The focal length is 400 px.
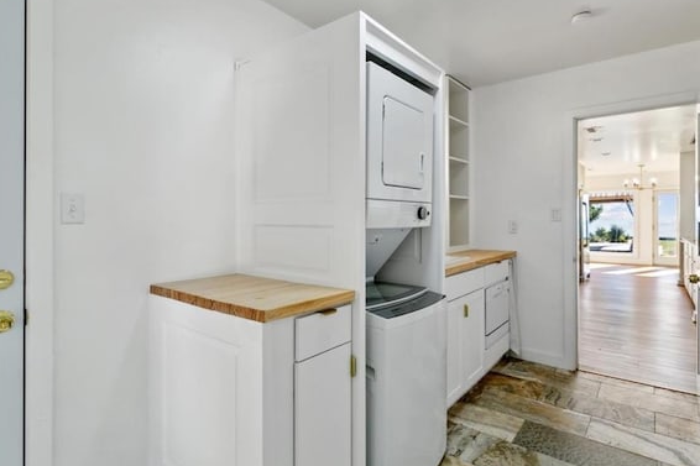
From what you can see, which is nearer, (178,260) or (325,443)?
(325,443)

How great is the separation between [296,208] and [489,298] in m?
1.77

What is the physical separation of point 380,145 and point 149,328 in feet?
3.99

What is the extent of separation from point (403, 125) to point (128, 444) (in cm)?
174

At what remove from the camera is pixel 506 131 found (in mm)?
3327

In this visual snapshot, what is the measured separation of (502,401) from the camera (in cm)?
254

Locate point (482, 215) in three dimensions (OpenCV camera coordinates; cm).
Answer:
(116, -15, 349)

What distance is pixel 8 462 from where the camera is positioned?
1287 millimetres

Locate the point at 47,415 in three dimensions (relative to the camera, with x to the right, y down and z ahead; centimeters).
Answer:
(-104, 63, 136)

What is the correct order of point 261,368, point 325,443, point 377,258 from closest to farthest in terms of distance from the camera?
point 261,368, point 325,443, point 377,258

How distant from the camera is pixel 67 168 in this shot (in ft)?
4.56

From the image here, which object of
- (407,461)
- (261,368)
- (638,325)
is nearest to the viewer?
(261,368)

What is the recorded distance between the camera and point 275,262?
1.78 meters

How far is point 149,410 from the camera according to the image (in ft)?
5.38

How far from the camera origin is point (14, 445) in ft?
4.25

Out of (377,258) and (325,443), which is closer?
(325,443)

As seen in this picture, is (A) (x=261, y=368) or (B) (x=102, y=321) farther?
(B) (x=102, y=321)

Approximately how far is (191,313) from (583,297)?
19.5 feet

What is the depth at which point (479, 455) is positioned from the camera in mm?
1987

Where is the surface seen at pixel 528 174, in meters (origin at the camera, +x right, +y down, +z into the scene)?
(1.45, -0.47, 3.23)

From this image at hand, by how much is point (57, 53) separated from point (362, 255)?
129 cm

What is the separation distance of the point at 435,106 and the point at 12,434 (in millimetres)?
2144

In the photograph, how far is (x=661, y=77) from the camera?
8.78 feet
